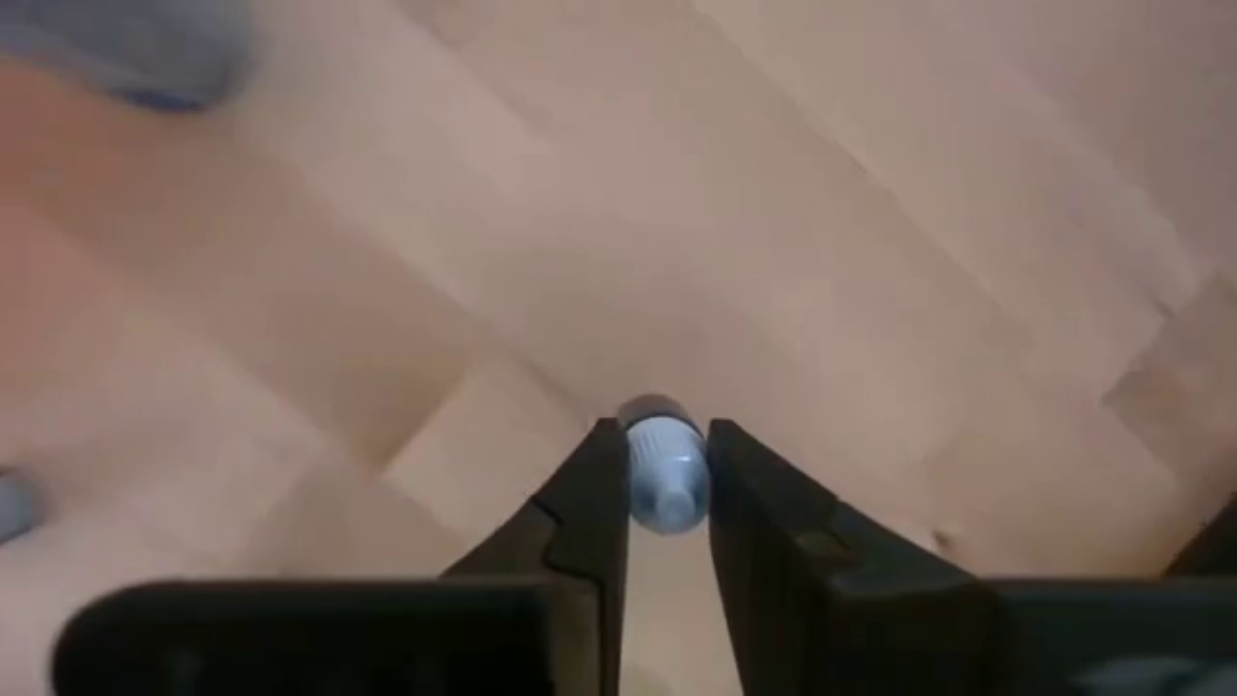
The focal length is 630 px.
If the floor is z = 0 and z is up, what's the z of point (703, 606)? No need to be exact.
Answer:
Its height is 0 inches.
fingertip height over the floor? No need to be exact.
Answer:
The tips are 2 inches up.
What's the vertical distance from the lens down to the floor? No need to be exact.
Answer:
The camera is at 6 inches.
